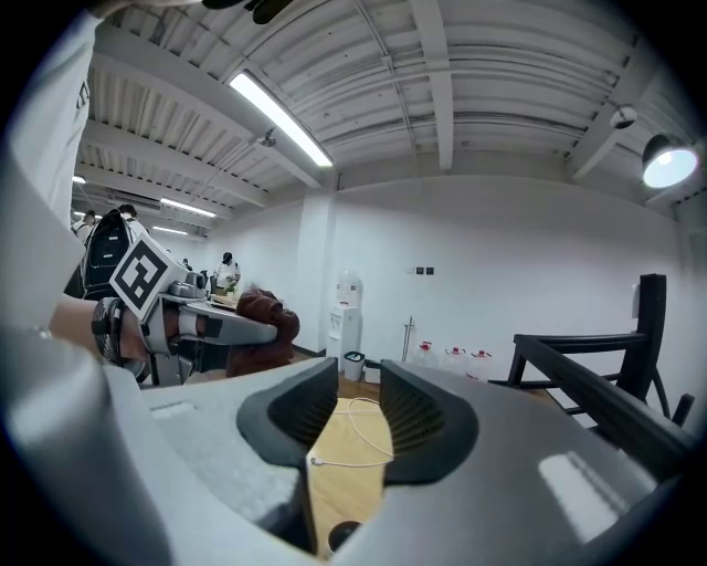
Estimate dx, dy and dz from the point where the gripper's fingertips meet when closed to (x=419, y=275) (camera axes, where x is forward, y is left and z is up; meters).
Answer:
(1.575, -0.663, 0.059)

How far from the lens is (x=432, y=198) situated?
163.7 cm

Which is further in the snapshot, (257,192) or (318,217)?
(257,192)

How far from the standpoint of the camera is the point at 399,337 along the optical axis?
1717 mm

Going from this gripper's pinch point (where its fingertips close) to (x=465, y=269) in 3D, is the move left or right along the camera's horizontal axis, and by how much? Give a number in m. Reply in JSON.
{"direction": "right", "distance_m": 1.077}

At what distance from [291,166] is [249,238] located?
6.206 feet

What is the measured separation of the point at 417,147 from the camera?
1586 mm

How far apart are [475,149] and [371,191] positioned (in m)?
1.31

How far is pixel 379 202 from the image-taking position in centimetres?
189.7

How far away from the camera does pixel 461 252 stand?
4.918 ft

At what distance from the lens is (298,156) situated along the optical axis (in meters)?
1.70

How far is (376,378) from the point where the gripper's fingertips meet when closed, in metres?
1.79

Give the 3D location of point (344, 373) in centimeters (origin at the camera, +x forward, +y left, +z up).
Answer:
(167.5, 13.3, -105.6)

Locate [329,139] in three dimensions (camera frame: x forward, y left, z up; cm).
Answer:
(163.3, 31.2, 160.3)

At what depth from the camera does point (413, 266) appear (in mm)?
1708

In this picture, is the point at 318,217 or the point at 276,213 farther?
the point at 276,213

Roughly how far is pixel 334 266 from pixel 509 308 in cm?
197.0

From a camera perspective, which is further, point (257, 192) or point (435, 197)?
point (257, 192)

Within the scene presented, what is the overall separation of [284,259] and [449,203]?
90.96 inches

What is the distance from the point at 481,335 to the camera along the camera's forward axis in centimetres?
133.5

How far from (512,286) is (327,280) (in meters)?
2.01

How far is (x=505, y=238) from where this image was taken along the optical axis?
50.61 inches

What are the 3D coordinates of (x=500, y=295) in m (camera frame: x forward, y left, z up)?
(1.283, -1.362, -0.182)

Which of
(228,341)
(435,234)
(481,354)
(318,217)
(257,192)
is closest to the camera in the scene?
(228,341)

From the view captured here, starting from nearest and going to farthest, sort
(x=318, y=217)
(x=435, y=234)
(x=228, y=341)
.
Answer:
1. (x=228, y=341)
2. (x=435, y=234)
3. (x=318, y=217)

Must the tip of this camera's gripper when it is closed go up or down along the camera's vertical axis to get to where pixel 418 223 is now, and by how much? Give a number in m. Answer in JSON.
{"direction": "up", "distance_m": 0.621}

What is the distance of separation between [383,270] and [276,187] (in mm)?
2453
